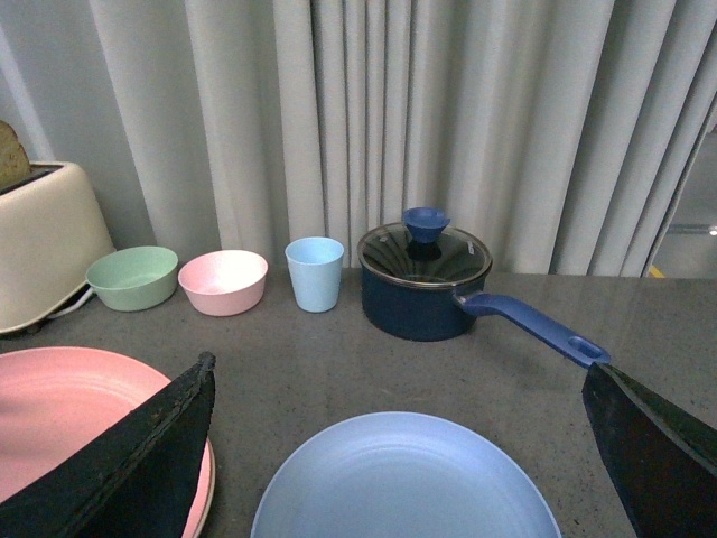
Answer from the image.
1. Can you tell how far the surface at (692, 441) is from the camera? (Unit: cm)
7.2 centimetres
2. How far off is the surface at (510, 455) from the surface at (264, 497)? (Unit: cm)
22.4 centimetres
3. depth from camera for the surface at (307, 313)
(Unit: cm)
61.3 centimetres
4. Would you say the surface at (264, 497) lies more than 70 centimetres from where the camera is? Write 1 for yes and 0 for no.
0
